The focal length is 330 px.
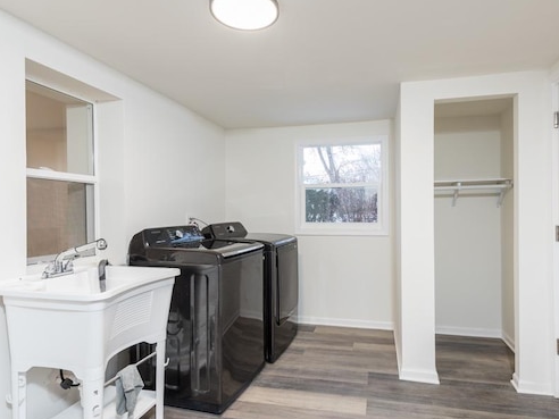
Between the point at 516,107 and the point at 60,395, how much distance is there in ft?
11.2

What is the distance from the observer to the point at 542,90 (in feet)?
6.85

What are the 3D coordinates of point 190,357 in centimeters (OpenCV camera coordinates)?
(-55, 93, 209)

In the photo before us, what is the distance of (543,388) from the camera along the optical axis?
6.75 ft

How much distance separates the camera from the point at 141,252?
2316 millimetres

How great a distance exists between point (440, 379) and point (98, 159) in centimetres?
294

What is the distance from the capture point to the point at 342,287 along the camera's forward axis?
3507 millimetres

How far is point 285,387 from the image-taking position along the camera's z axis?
2322 millimetres

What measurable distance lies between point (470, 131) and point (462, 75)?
3.47 ft

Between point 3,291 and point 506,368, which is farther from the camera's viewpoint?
point 506,368

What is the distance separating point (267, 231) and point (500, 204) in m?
2.41

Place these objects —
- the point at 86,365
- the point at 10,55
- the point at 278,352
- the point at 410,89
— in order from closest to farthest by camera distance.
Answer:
the point at 86,365 → the point at 10,55 → the point at 410,89 → the point at 278,352

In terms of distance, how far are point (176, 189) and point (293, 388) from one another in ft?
6.10

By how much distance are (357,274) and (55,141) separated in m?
2.83

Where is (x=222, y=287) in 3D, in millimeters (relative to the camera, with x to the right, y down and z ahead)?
(-350, 491, 2076)

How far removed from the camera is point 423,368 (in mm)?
2327

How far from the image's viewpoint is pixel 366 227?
11.3ft

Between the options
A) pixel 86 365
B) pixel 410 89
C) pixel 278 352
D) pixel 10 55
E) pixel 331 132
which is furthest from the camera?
pixel 331 132

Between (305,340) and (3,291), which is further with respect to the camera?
(305,340)

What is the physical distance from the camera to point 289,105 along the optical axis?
2.93 meters

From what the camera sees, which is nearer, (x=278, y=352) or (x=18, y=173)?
(x=18, y=173)

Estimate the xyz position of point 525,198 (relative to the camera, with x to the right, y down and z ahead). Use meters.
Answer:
(1.69, -0.08, 2.12)

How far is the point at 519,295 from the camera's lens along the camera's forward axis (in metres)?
2.13
